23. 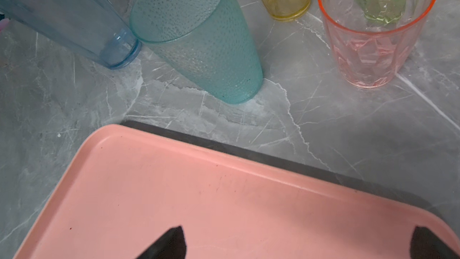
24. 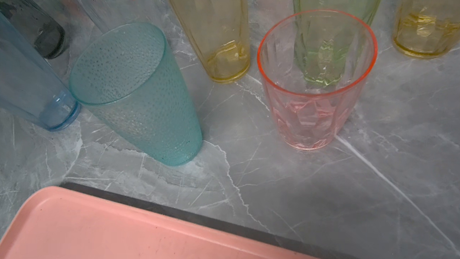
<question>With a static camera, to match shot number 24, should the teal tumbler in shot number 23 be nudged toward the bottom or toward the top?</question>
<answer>Toward the bottom</answer>
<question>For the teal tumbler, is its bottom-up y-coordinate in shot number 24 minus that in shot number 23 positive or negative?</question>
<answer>Negative</answer>
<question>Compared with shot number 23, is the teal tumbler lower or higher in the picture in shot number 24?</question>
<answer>Lower</answer>
